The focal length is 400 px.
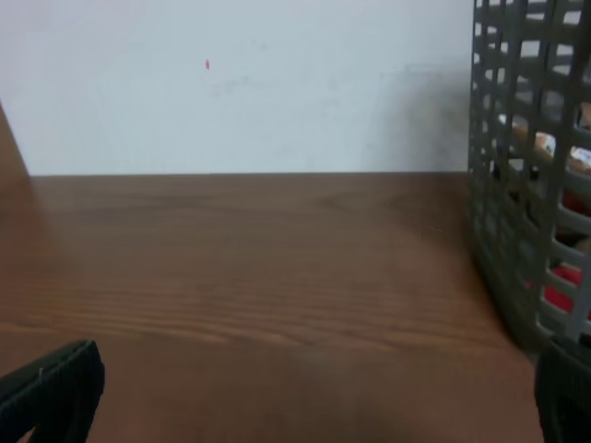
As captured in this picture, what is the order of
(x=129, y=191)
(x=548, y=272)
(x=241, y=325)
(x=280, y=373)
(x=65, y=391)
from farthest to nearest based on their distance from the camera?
(x=129, y=191), (x=241, y=325), (x=280, y=373), (x=548, y=272), (x=65, y=391)

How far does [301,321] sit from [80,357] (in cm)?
27.1

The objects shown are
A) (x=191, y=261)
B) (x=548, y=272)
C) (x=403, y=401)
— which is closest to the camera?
(x=548, y=272)

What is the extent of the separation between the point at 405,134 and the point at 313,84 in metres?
0.15

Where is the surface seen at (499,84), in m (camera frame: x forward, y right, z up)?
(0.283, 0.144, 0.097)

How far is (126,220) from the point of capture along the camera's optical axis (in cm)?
52.7

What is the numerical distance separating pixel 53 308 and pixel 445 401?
13.97 inches

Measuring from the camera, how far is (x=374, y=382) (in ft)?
0.95

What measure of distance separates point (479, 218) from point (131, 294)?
338 mm

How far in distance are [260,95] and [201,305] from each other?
13.30 inches

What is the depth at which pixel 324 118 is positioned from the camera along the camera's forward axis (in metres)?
0.59

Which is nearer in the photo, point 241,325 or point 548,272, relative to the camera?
point 548,272

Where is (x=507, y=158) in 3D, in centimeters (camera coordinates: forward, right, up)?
(28.0, 14.9, 4.4)

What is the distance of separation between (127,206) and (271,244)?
0.795 ft

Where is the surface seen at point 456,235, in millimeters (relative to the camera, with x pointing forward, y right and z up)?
(449, 180, -16)

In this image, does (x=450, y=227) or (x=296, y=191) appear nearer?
(x=450, y=227)

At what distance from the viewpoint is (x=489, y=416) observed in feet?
0.85

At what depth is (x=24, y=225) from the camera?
531 mm

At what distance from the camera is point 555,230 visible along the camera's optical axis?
0.23m

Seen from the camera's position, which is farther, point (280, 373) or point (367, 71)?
point (367, 71)

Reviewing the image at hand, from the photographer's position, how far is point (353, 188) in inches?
22.42

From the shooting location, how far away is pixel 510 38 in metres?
0.26

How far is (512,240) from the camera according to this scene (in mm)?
282
